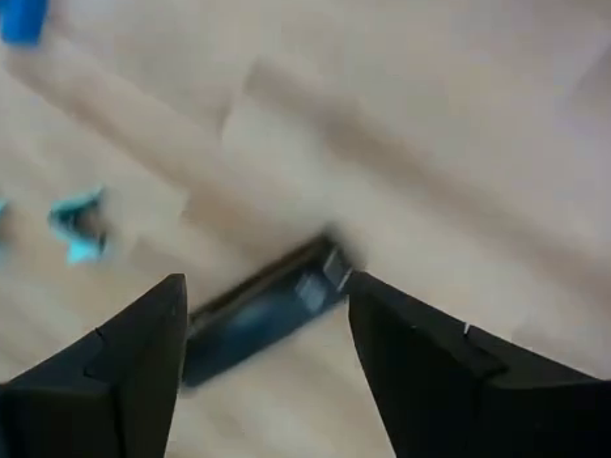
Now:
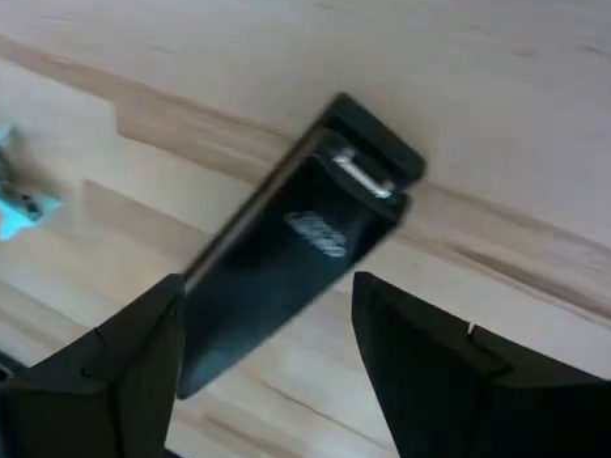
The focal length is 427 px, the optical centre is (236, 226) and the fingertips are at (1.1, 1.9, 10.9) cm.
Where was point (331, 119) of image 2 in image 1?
[324, 236]
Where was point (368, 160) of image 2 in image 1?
[340, 260]
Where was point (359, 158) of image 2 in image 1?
[336, 261]
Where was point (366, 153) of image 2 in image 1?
[340, 259]
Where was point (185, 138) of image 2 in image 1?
[225, 226]
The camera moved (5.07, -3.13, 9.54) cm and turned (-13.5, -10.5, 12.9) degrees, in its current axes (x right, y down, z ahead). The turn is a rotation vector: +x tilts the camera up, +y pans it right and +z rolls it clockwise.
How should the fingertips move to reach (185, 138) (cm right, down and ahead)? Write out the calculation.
Same point in image 1: (225, 226)
Lens distortion: small
Corrected for the turn = (225, 226) rotated by (13.5, 10.5, -12.9) degrees = (293, 117)
Shift in x = 293 - 185 = 108 px
Pixels from centre = 293 - 236 = 57 px
Depth = (focal length · move right - pixels from centre · move ahead) / shift = (427 · 5.07 - 57 · 9.54) / 108 = (2164.89 - 543.78) / 108 = 1621.11 / 108 = 15.0 cm
Right of the camera = (x - centre x) · depth / focal length = (185 - 236) · 15.0 / 427 = -1.8 cm
Down from the camera = (y - centre y) · depth / focal length = (138 - 226) · 15.0 / 427 = -3.1 cm
From the fingertips = (right, down, depth) - fingertips = (-1.8, -3.1, 15.0) - (1.1, 1.9, 10.9) = (-2.9, -5.0, 4.1) cm
Would the fingertips close on that exact spot? no
